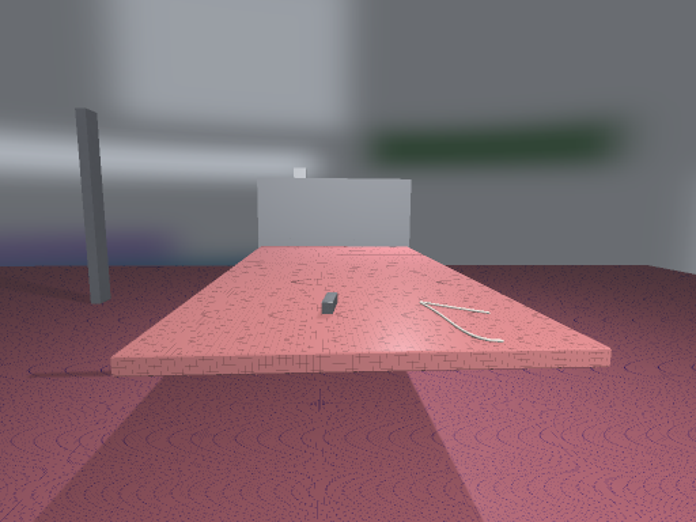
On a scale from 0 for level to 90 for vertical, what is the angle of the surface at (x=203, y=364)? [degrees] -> Roughly 90 deg.
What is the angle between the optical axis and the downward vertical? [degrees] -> Roughly 82 deg.
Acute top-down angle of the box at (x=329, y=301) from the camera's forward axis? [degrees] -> Roughly 4 deg.
